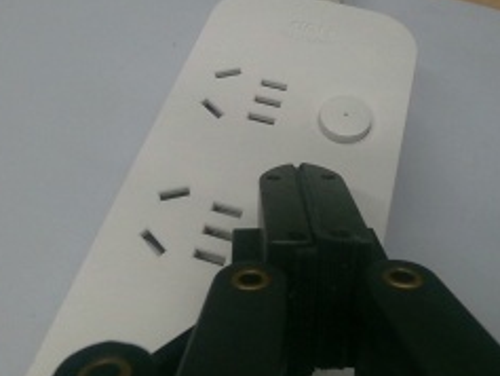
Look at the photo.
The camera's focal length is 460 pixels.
Input: Find the depth of the round white button.
Output: 122mm
Input: Looking at the round white button, how wide is it?
Output: 14mm
Input: So how far away from us is the power strip in this picture?
Output: 124mm
